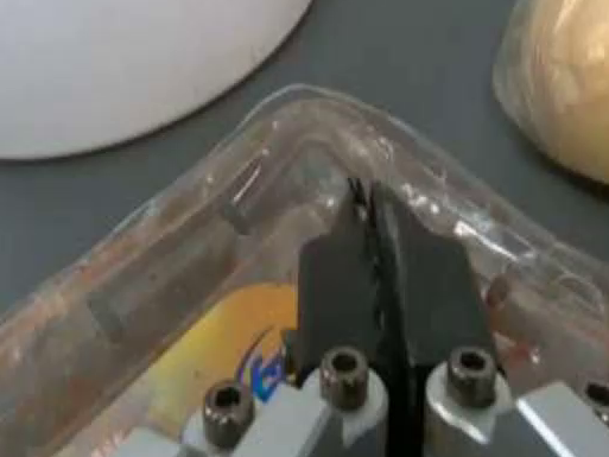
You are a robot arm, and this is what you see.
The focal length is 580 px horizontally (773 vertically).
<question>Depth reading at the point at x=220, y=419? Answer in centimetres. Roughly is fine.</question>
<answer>roughly 9 cm</answer>
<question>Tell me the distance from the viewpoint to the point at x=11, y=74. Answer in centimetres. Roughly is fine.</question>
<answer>roughly 17 cm</answer>
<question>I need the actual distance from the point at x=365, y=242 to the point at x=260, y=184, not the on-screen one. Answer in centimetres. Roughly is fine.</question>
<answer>roughly 5 cm</answer>
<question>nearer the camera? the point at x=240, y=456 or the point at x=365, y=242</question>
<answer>the point at x=240, y=456</answer>
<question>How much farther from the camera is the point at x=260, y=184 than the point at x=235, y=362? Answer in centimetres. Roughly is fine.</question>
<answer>roughly 3 cm</answer>
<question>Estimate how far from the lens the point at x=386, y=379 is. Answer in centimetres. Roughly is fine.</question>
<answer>roughly 10 cm</answer>
